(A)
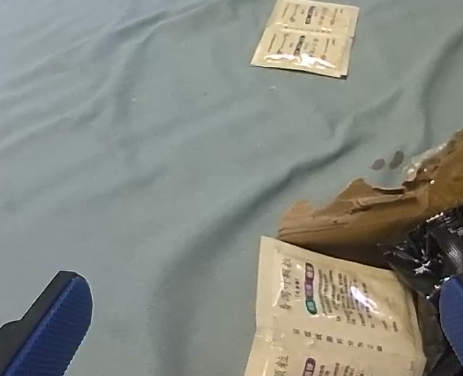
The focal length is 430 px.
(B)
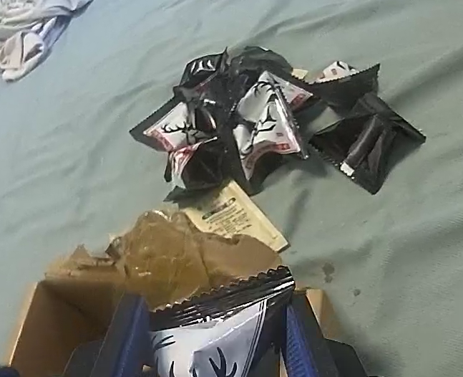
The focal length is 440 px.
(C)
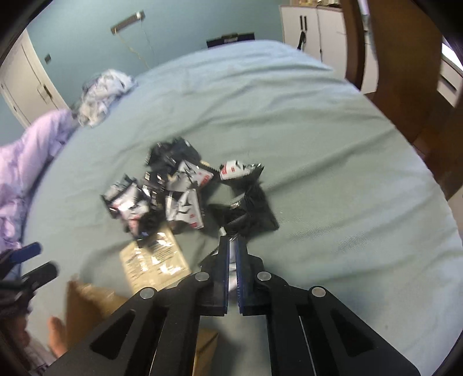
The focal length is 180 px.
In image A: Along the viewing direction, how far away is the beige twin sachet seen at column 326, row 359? 15.0 centimetres.
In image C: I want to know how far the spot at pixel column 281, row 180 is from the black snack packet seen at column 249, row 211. 6.5 centimetres.
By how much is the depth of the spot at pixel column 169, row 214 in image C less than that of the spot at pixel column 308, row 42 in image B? 21.9 centimetres.
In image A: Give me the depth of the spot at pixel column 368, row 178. 26.9 centimetres.
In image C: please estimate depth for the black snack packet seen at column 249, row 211 18.0 centimetres.
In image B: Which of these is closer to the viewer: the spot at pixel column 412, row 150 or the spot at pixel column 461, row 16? The spot at pixel column 412, row 150.
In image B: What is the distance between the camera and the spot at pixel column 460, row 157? 26.3 centimetres.
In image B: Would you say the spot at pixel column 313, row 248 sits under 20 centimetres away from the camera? Nope.
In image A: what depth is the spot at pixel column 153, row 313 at 24.9 centimetres.
